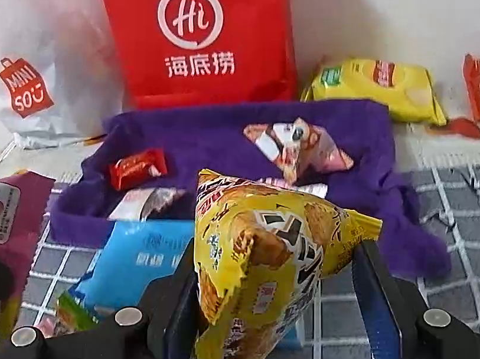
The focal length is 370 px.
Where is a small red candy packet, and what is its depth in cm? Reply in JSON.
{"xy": [146, 165], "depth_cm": 38.9}
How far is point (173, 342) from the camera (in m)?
0.072
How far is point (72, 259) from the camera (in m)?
0.316
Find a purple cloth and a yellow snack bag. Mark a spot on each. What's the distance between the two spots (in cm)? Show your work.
Purple cloth: at (198, 138), depth ≈ 45.7 cm
Yellow snack bag: at (405, 88), depth ≈ 46.0 cm
Difference in the image plane ≈ 27.9 cm
Depth difference = 46.0 - 45.7 = 0.3 cm
Straight-line distance = sqrt(difference in the image plane^2 + depth difference^2) = sqrt(27.9^2 + 0.3^2) = 27.9 cm
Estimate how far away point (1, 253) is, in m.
0.119
